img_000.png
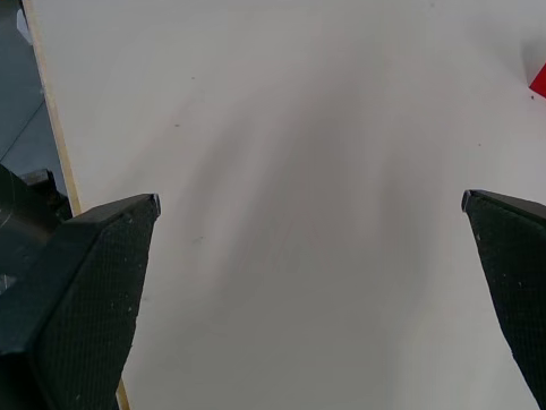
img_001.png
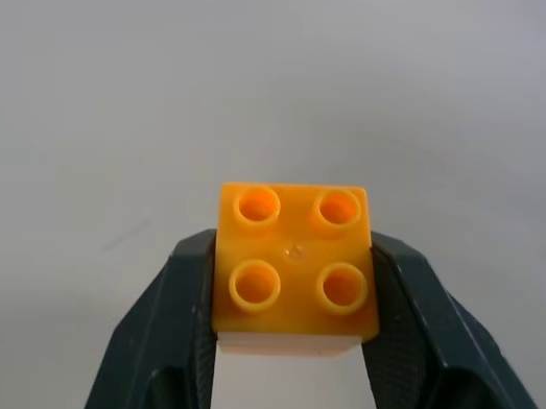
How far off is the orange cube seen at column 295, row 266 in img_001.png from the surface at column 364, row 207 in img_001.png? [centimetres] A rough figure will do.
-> 2 cm.
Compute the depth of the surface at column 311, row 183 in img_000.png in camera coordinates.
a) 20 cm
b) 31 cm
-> a)
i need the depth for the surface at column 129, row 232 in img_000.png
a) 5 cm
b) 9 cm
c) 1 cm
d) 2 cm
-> b)
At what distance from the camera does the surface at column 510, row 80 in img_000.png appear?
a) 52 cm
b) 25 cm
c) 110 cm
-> b)
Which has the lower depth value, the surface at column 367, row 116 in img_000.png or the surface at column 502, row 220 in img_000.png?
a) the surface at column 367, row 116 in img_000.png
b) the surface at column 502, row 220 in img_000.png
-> b)
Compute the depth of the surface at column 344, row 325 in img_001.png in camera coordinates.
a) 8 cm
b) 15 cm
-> a)
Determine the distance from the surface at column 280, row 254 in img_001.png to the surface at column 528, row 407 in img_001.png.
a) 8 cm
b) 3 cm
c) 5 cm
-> c)
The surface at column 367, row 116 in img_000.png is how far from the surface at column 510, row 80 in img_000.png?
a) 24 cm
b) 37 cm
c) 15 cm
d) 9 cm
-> d)
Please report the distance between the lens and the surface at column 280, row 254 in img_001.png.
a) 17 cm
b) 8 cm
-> b)
